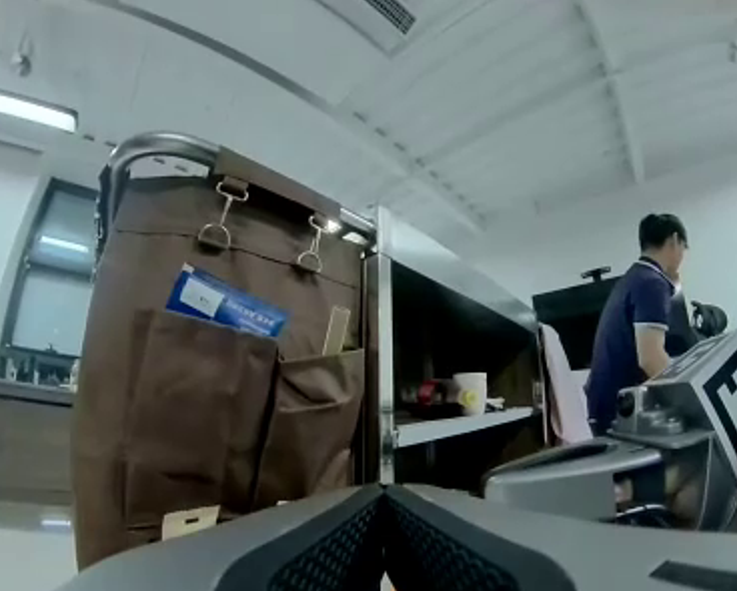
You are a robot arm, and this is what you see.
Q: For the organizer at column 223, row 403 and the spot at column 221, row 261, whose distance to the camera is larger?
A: the spot at column 221, row 261
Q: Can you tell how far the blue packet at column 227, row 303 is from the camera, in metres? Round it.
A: 0.23 m
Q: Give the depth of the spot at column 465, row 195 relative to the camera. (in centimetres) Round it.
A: 322 cm
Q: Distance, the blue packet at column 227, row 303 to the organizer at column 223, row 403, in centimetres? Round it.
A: 8 cm
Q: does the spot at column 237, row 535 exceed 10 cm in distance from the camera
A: nope
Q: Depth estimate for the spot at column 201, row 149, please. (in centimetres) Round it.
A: 26 cm
